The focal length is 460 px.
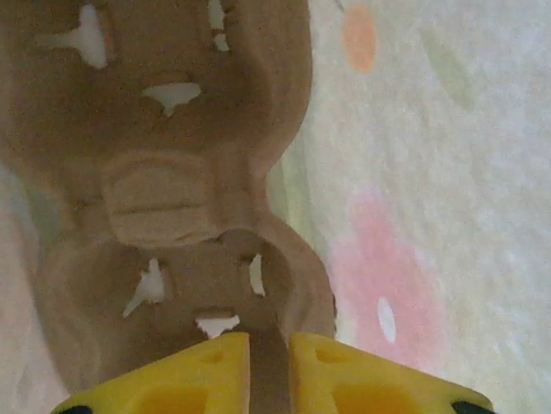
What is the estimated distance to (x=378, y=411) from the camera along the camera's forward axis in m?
0.073

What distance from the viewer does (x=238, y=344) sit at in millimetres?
84

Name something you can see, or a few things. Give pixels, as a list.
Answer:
- brown pulp cup carrier [167,78]

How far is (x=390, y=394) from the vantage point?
7.1 cm

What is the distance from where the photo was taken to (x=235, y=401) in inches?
2.61

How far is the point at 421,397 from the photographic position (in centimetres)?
6.6
